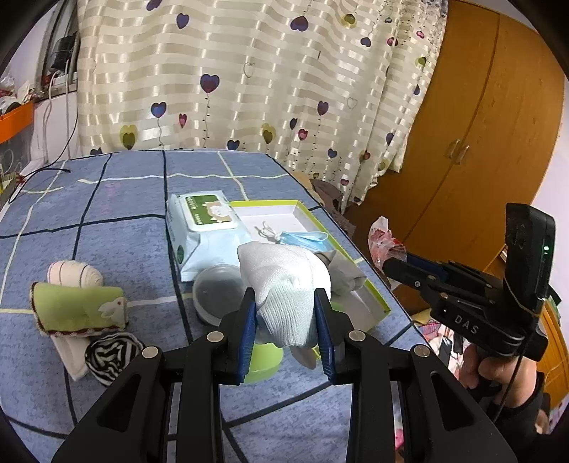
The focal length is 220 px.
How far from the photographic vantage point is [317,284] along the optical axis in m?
0.12

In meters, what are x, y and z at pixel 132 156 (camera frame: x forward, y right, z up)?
(0.443, -0.394, 0.214)

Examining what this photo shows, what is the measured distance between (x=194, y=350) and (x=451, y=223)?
104.6cm

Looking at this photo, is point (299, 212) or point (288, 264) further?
point (299, 212)

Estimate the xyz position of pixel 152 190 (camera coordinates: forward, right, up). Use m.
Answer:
(0.377, -0.264, 0.099)

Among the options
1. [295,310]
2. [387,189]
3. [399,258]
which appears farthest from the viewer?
[387,189]

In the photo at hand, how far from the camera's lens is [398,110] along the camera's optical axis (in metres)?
0.76

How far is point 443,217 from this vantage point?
2.583 ft

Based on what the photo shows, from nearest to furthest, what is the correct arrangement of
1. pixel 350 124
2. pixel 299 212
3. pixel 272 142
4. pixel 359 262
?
pixel 359 262 → pixel 299 212 → pixel 272 142 → pixel 350 124

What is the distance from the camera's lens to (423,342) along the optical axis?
11.42 inches

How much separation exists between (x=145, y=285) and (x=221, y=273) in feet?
0.37

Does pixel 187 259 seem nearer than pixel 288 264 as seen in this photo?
No

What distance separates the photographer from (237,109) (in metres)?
0.59

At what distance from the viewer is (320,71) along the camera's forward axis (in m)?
0.62

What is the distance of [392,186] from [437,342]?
2.541 ft

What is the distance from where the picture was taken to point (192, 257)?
0.765 feet

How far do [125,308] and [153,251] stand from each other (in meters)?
0.12

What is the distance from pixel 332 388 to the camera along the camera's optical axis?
0.21 meters

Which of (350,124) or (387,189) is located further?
(387,189)

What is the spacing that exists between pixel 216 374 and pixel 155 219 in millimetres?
327

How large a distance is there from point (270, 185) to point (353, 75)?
61.5 centimetres

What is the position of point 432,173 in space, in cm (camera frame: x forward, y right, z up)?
(79.6, 68.3, 29.6)

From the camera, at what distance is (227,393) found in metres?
0.18
